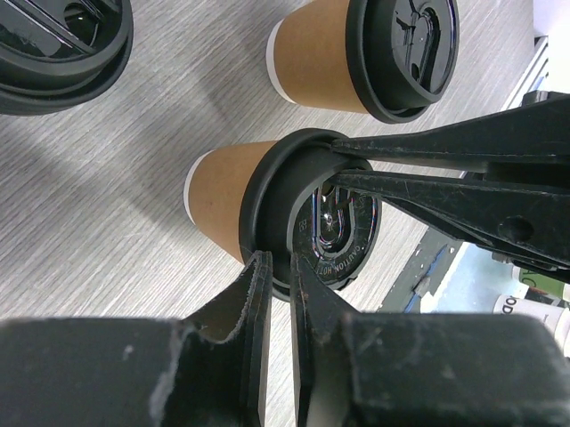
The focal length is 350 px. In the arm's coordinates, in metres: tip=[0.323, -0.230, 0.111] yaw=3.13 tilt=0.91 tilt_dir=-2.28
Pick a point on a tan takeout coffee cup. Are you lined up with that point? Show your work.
Tan takeout coffee cup: pixel (222, 205)
Spot straight below the gripper: (215, 232)
Gap right in the image ≈ -0.006 m
Gap up in the image ≈ 0.018 m
Image right, in the arm's axes = (cos(yaw), sin(yaw)) = (cos(3.13), sin(3.13)) = (-1.000, 0.012)
Image up, in the arm's axes = (-sin(yaw), cos(yaw)) = (-0.012, -1.000)
Move = gap right × image right + gap up × image up = -0.006 × (-1.000, 0.012) + 0.018 × (-0.012, -1.000) = (0.006, -0.018) m
Goal = tip + move = (0.323, -0.230) + (0.006, -0.018) = (0.329, -0.248) m
Distance to move = √(0.006² + (-0.018)²) = 0.019 m
Lined up (within 0.02 m)? 0.019 < 0.02, so yes
